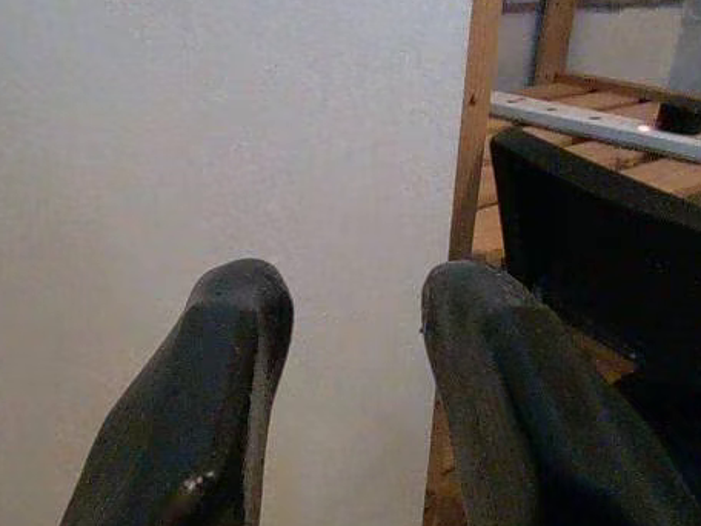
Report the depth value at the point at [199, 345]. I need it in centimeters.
7.0 centimeters

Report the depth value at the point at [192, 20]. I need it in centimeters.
31.3 centimeters

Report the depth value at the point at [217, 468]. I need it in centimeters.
5.8 centimeters

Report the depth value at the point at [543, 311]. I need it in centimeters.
8.0 centimeters

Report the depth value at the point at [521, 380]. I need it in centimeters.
6.8 centimeters

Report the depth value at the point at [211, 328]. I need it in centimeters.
7.3 centimeters

